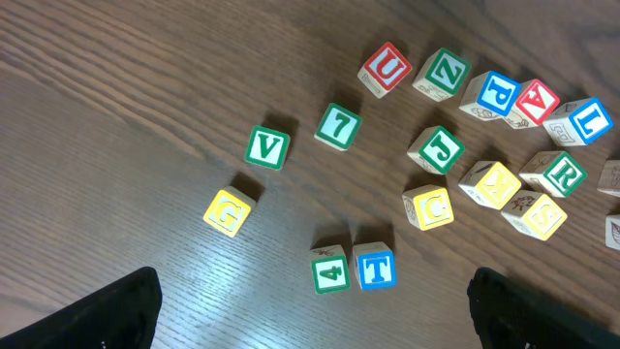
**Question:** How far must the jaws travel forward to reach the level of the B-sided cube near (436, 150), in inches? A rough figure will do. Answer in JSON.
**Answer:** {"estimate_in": 7}

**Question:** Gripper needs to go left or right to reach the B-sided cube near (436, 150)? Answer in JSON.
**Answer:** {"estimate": "right"}

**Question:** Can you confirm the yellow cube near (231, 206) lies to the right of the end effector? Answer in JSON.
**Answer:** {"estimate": false}

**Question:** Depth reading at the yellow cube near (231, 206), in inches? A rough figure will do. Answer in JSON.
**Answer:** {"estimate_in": 10}

